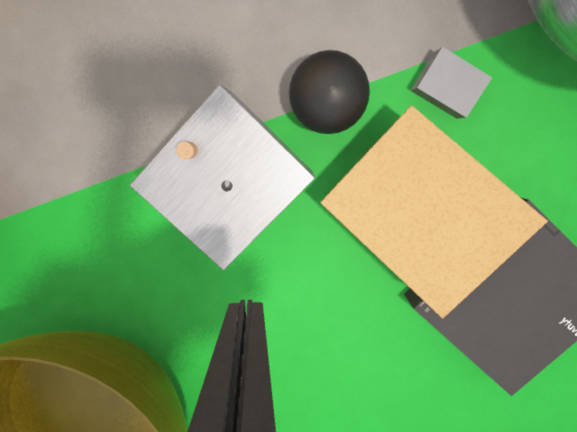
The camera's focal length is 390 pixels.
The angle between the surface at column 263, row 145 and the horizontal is 0°.
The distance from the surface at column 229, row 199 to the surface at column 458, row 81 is 14.0 cm.
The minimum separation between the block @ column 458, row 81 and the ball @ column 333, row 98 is 2.8 cm.
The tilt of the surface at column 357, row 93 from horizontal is 38°.
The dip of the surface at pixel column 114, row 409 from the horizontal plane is 0°.
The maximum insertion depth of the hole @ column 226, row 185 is 1.0 cm.
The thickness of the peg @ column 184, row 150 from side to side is 0.8 cm.
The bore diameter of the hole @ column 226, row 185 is 0.6 cm.
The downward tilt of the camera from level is 78°.
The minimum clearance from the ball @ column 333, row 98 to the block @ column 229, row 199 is 1.5 cm.
